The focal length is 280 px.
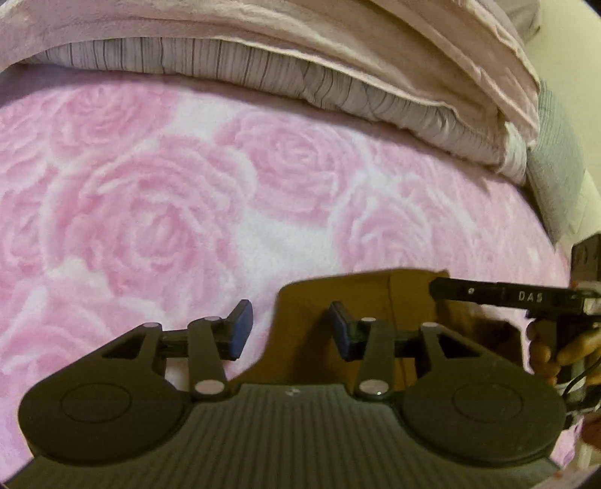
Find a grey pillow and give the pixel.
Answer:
(552, 180)

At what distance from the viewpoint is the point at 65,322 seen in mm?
93

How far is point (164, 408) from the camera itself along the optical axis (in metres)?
0.05

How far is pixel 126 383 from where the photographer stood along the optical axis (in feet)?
0.18

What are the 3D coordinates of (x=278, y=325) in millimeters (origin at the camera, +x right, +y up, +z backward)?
(-8, -41, -140)

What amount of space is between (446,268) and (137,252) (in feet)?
0.78

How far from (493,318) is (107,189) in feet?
1.10

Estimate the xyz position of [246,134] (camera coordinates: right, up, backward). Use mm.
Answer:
(-33, 78, -185)

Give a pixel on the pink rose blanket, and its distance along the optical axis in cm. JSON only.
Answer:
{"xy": [149, 211], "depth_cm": 13.4}

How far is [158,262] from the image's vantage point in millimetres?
126

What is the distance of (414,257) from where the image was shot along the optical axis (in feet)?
0.70

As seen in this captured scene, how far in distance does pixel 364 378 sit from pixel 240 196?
12.7 centimetres

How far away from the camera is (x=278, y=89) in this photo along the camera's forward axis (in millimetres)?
221

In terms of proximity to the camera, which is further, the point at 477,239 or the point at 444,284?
the point at 477,239

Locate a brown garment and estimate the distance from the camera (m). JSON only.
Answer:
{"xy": [375, 297], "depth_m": 0.169}

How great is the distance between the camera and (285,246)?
0.534 ft

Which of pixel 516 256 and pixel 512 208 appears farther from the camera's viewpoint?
pixel 512 208

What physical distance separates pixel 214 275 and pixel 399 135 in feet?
0.89

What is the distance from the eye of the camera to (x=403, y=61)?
22.7 centimetres

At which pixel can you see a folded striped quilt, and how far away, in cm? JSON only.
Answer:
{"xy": [263, 71], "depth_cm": 20.5}

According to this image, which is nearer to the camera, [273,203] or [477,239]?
[273,203]
